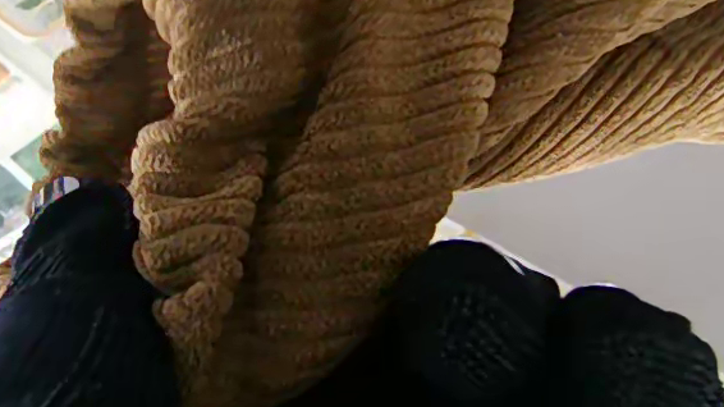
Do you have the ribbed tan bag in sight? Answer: Yes
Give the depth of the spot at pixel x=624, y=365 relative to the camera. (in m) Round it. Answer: 0.11 m
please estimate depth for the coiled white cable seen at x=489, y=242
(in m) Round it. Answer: Not visible
